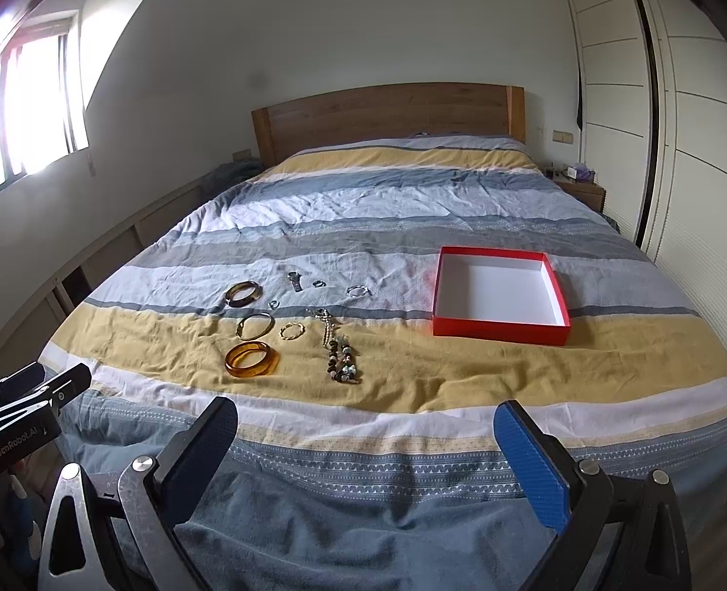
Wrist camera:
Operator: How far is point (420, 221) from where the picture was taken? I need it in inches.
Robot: I'd estimate 31.1 inches.
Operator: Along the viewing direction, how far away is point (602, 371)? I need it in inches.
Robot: 11.8 inches from the camera.
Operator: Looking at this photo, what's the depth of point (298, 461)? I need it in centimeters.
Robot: That's 27.7 centimeters.
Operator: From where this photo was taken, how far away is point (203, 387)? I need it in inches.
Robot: 15.0 inches, roughly.
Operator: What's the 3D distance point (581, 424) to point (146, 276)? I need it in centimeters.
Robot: It comes to 102.7 centimeters.
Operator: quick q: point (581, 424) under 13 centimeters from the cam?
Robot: nope
